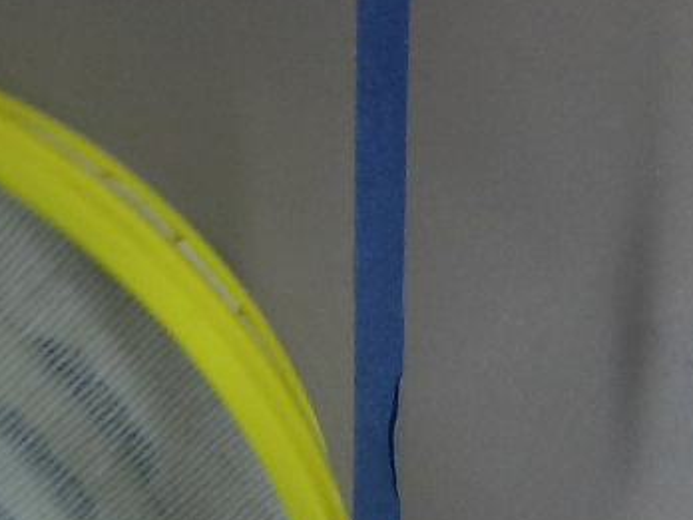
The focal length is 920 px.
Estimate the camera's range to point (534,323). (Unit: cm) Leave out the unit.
18.5
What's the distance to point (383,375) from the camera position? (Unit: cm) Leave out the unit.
18.5
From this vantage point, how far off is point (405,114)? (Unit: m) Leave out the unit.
0.180
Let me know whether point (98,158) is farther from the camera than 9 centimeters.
yep
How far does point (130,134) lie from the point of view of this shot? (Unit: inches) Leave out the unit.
7.0
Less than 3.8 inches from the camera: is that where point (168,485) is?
nope
